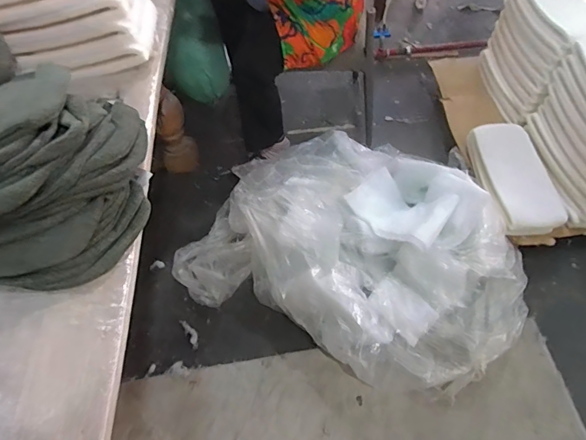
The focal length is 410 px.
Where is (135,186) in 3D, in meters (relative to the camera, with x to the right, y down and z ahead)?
(-0.267, -0.058, 0.723)

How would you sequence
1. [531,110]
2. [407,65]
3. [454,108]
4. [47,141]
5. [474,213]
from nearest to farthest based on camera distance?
[47,141]
[474,213]
[531,110]
[454,108]
[407,65]

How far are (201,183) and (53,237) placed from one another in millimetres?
1139

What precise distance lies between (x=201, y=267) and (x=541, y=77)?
1.35 m

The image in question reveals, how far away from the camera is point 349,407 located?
1.17 meters

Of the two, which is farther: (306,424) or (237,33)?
(237,33)

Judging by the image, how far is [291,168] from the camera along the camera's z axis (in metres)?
1.42

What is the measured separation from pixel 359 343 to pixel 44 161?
839mm

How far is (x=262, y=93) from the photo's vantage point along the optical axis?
160.2 centimetres

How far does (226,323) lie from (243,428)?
12.82 inches

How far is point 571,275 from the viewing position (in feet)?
4.32

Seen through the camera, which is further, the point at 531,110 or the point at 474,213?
the point at 531,110

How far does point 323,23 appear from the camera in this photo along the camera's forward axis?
4.398 feet

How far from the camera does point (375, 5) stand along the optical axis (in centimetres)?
215.8

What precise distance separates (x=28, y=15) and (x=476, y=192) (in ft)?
3.57

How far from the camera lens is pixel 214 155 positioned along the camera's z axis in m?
1.77

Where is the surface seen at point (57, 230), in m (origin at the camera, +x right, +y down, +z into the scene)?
(-0.335, 0.015, 0.611)

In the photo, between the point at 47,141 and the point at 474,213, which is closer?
the point at 47,141

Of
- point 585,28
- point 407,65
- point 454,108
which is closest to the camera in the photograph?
point 585,28

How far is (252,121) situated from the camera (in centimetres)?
165.5

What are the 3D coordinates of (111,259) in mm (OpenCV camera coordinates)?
(-285, 62, 671)

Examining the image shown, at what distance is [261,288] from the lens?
1.31 meters

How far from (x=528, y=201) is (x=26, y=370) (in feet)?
4.67
